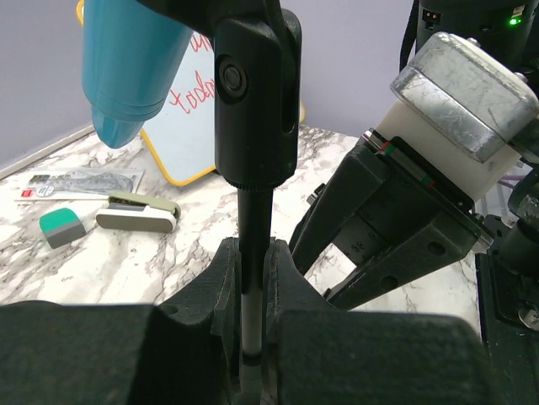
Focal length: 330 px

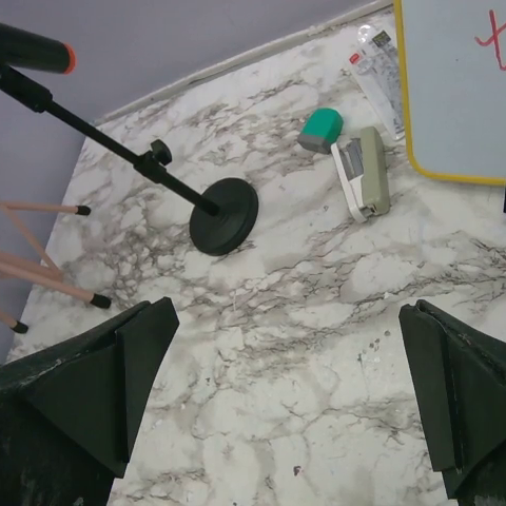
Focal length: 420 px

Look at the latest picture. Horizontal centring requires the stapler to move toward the left.
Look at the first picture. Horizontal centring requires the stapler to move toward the right.
